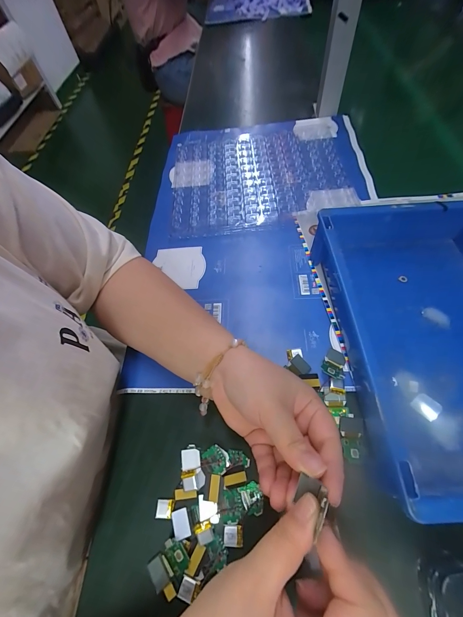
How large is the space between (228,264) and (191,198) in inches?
6.16

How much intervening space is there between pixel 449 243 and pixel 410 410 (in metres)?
0.247

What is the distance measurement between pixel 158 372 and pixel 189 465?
105mm

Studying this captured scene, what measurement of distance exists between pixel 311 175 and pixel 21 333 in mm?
459

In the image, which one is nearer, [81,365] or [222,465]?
[81,365]

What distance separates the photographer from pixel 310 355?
0.304 m

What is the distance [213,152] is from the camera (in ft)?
1.694

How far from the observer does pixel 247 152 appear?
517mm

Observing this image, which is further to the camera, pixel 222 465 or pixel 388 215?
pixel 388 215

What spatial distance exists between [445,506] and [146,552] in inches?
9.48

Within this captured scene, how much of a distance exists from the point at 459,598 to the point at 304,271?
0.313 meters

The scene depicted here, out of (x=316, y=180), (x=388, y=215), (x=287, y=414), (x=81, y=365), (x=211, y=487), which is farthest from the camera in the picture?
(x=316, y=180)

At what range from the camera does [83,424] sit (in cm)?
20.9

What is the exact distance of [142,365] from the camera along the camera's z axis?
0.324 meters

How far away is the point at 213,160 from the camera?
50.8 cm

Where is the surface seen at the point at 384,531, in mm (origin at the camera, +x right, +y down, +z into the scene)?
(131, 191, 230)

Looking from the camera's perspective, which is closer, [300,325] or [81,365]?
[81,365]

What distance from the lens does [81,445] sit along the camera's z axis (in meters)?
0.205

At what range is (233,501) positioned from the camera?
0.243 meters

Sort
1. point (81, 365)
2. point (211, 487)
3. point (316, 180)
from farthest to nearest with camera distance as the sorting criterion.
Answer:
point (316, 180), point (211, 487), point (81, 365)

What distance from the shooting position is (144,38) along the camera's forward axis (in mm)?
1068

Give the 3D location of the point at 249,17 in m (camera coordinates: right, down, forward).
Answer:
(0.066, -1.072, 0.989)

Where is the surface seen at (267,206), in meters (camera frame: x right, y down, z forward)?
(0.058, -0.164, 0.432)
